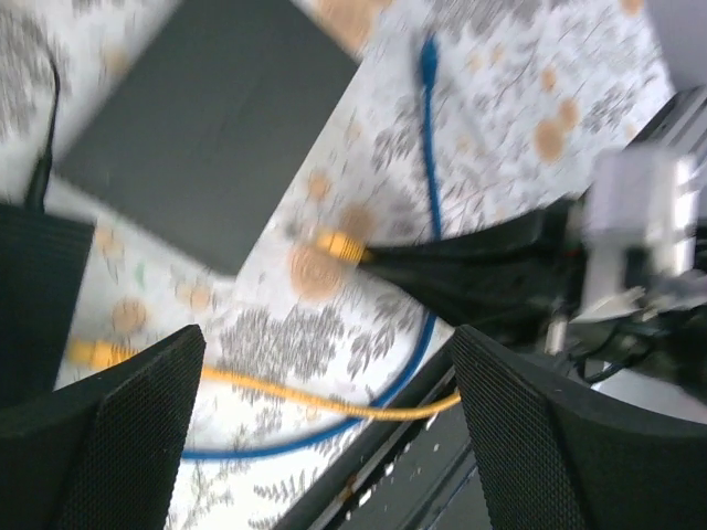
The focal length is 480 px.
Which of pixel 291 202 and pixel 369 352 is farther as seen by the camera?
pixel 369 352

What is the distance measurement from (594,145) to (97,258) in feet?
1.469

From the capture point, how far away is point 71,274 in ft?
0.695

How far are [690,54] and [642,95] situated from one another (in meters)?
0.145

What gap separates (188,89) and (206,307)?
0.385 ft

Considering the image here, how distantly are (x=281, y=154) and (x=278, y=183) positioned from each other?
0.68 inches

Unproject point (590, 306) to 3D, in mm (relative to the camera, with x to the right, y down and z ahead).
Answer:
(104, 18, 211)

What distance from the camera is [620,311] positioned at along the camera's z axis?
0.673 ft

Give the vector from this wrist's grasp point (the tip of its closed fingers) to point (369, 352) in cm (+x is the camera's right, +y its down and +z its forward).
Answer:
(1.8, 4.0, 17.8)

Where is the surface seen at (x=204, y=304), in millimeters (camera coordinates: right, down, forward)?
(-85, 22, 268)

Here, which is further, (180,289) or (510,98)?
(510,98)

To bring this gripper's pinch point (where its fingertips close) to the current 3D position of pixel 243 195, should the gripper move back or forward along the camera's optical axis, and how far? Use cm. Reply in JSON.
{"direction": "forward", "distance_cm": 10.6}

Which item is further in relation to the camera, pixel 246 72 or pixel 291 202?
pixel 291 202

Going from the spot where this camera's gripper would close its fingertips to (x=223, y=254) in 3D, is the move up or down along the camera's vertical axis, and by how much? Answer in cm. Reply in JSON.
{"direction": "up", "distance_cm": 2.6}

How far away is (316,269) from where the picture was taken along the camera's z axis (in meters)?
0.306

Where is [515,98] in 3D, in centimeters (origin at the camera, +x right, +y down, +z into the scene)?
(13.8, -14.2, 41.0)

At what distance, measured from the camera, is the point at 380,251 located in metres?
0.298

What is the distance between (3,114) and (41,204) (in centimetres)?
4.5

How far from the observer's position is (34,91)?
0.226m

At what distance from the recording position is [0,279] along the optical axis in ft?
0.650

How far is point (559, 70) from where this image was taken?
1.453 ft

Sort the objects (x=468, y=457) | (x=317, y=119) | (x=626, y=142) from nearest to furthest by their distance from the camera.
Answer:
(x=317, y=119) < (x=468, y=457) < (x=626, y=142)

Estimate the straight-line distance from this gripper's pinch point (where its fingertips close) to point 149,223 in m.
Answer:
0.130

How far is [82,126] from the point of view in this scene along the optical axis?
0.237 m

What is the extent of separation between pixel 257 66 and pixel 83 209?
4.73 inches

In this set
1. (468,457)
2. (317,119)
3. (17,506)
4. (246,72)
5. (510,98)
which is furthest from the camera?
(510,98)

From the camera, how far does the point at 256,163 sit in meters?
0.260
